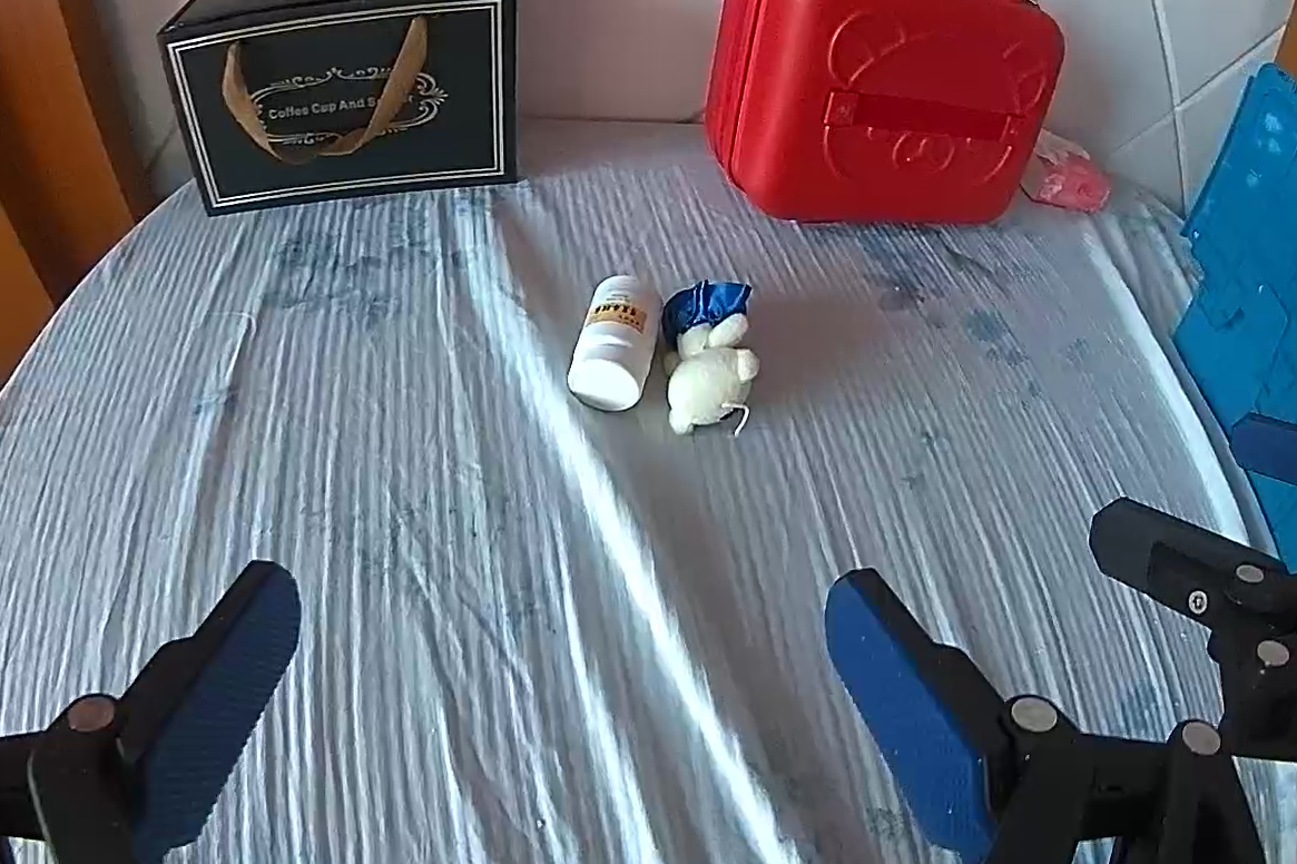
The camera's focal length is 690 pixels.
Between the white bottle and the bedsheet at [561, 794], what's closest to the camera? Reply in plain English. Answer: The bedsheet is closer to the camera.
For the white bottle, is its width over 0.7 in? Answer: yes
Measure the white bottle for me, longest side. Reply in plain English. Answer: I make the white bottle about 3.4 in.
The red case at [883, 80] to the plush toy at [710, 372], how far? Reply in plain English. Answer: Estimated: 10.6 in.
